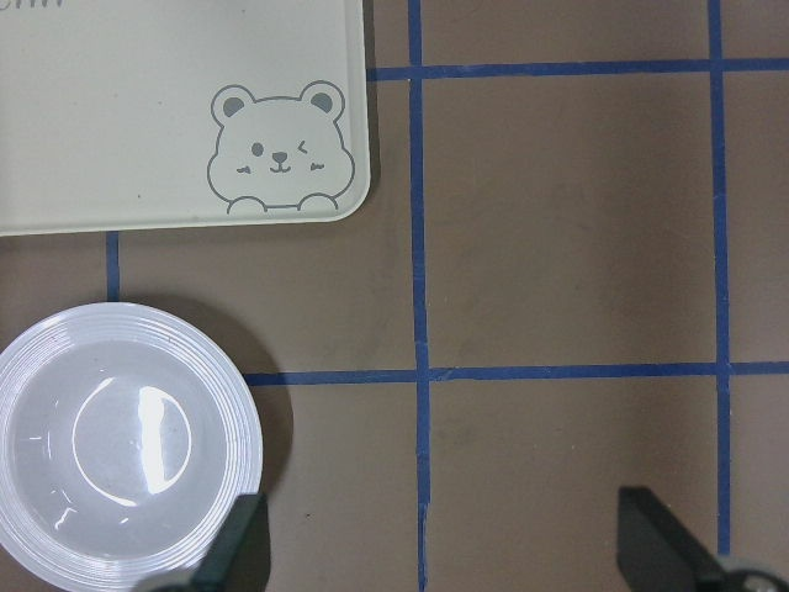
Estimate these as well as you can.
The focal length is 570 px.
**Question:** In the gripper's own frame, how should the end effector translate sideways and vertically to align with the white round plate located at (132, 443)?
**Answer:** 8.7 inches left / 3.6 inches down.

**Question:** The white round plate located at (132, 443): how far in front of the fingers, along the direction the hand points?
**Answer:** 11.1 inches.

